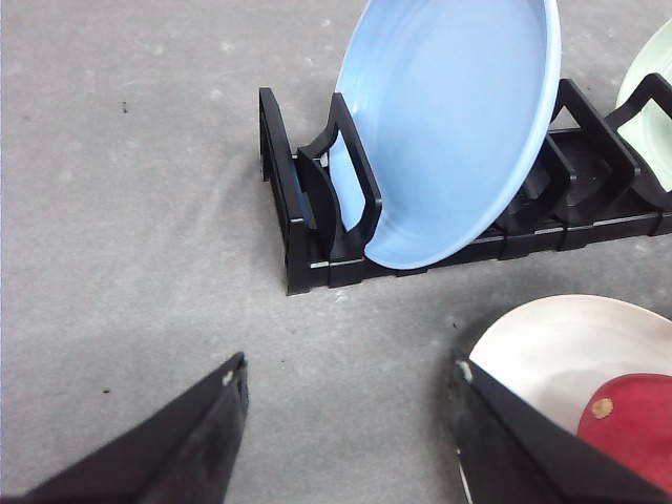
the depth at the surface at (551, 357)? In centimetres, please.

The camera is 31.7cm from the surface at (551, 357).

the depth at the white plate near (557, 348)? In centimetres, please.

Looks like 32.0cm.

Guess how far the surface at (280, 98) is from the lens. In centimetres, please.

Approximately 45.1cm.

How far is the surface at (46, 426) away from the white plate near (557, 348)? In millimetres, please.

About 311mm apart.

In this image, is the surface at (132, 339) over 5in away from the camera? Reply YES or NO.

YES.

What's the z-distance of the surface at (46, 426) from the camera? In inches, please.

10.3in from the camera.

